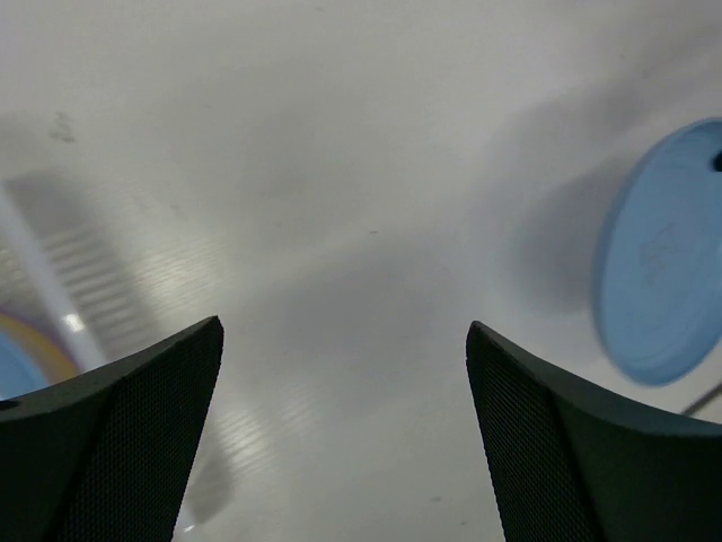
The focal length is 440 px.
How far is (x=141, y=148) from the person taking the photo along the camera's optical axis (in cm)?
35.9

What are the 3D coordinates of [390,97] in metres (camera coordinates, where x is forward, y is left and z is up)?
(0.416, -0.030, 0.166)

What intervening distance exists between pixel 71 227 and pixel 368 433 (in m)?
0.304

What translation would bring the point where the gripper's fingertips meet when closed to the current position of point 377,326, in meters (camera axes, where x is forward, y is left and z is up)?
(0.261, -0.023, -0.031)

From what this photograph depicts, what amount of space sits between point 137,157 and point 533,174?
14.77 inches

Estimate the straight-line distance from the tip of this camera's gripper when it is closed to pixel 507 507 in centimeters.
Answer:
7.2

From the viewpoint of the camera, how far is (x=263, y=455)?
38.2 centimetres

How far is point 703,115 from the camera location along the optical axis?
521mm

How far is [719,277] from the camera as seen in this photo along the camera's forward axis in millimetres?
353

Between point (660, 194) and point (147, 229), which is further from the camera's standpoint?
point (147, 229)

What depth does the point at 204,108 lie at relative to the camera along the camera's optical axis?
1.221 feet

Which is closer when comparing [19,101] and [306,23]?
[19,101]

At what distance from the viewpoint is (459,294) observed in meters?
0.434

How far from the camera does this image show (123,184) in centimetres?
35.5

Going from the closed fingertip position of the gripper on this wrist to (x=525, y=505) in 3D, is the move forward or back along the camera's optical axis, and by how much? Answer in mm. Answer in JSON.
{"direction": "back", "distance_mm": 55}

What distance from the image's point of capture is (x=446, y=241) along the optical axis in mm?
430

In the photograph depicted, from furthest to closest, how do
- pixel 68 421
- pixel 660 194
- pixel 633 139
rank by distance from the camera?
pixel 633 139 → pixel 660 194 → pixel 68 421

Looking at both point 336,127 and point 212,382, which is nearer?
point 212,382

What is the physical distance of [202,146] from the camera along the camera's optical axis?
0.371 m

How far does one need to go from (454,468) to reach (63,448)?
41.8cm

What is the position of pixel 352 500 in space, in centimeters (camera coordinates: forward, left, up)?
(40.2, 0.6, -20.8)

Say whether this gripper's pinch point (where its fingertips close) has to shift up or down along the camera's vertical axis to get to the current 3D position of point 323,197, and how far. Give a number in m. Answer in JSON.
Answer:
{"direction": "up", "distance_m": 0.087}

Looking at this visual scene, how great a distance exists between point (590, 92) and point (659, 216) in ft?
0.713

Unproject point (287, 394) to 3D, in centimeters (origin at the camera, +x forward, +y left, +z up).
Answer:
(38.8, 6.3, -10.6)

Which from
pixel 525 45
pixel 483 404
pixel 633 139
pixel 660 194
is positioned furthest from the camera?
pixel 633 139

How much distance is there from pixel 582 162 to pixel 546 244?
102 millimetres

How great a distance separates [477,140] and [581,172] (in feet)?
0.420
